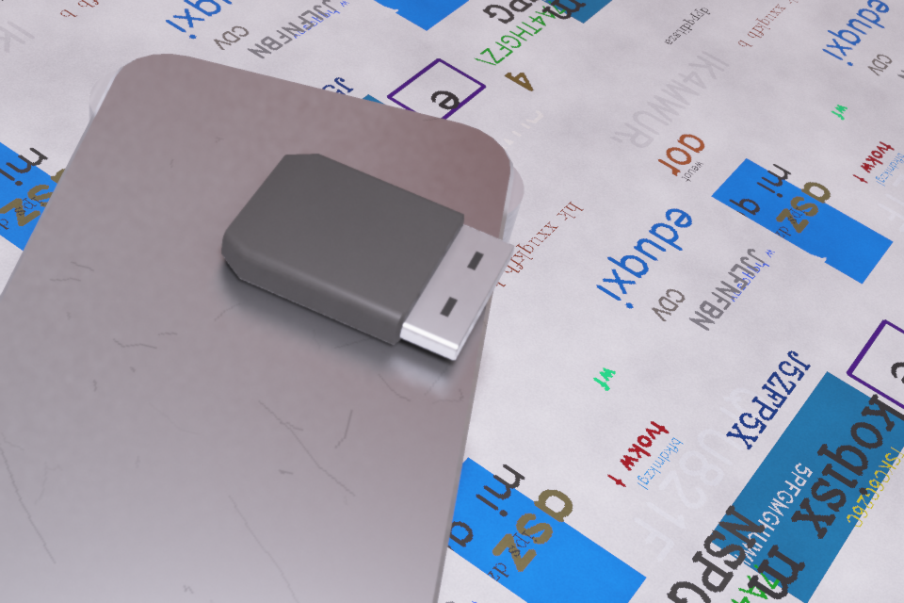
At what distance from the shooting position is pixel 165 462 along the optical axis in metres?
0.266

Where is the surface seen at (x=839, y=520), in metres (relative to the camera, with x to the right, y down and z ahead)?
(0.131, 0.074, 0.504)

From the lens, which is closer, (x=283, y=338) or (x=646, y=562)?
(x=283, y=338)

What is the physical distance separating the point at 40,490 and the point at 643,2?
49.8cm

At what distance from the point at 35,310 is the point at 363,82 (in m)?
0.347

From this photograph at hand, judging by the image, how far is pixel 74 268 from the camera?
0.963 ft

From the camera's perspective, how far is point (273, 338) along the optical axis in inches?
11.45

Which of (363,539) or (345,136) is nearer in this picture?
(363,539)

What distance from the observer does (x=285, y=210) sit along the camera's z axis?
0.996 ft

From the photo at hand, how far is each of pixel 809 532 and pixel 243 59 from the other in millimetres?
293

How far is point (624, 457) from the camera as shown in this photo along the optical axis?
19.89 inches

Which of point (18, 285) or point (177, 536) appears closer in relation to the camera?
point (177, 536)

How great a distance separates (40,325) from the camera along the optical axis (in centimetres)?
28.2

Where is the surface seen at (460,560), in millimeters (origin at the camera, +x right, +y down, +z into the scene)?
(3, 80, 464)

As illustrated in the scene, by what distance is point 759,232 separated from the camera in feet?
1.965

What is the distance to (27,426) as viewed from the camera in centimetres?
26.6

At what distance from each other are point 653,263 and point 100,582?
0.359m
